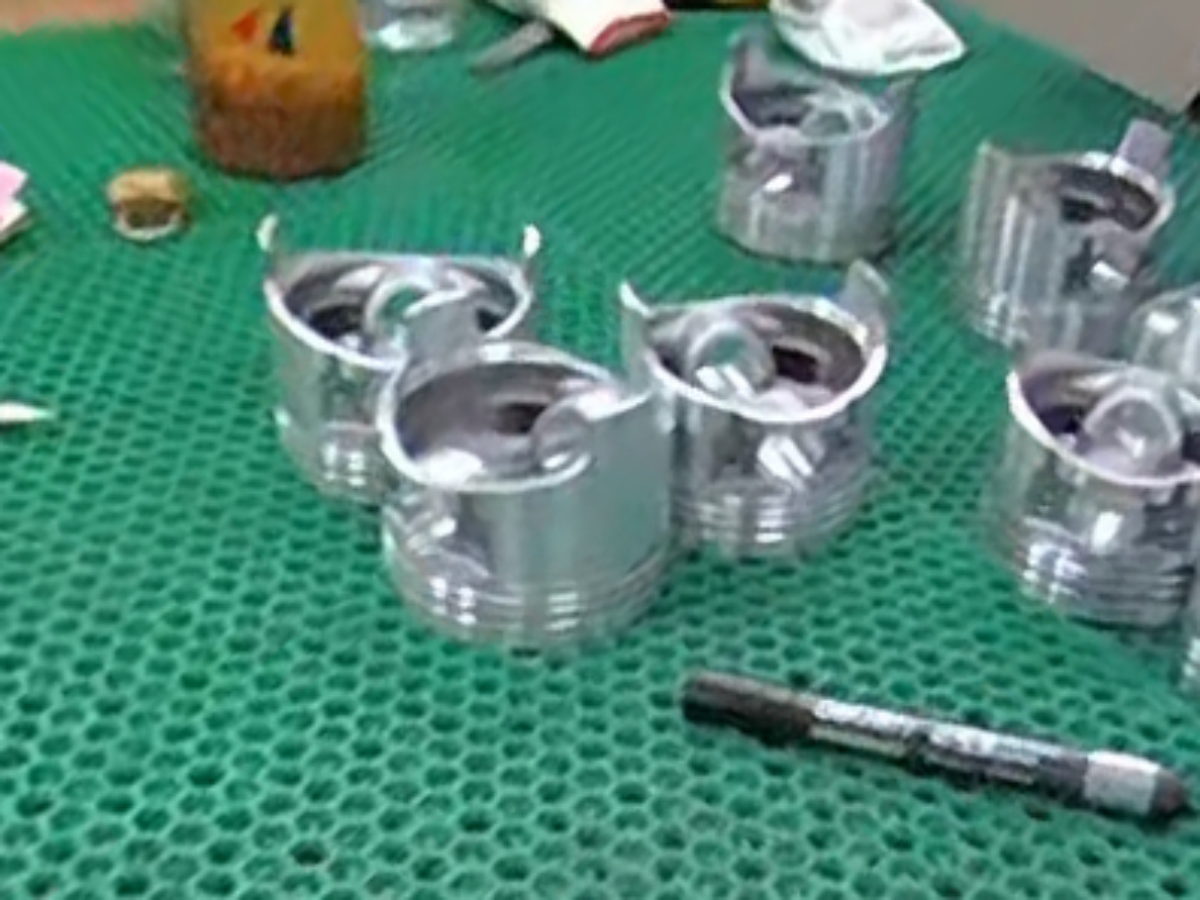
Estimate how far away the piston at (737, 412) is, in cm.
57.7
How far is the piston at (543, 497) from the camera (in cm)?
53.2
